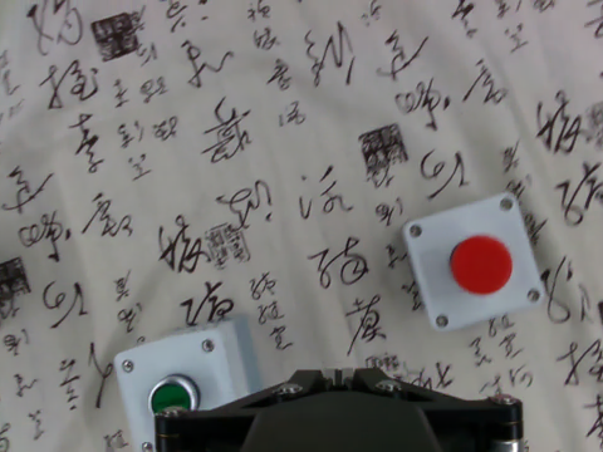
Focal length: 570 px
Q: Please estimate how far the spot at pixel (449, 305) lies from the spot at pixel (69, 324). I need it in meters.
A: 0.29 m
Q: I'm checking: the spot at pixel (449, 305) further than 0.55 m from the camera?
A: No
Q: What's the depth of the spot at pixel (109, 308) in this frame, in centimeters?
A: 44 cm
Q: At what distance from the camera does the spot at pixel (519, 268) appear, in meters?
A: 0.34 m
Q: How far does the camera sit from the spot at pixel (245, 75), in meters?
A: 0.43 m
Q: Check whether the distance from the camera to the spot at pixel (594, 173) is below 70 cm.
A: Yes
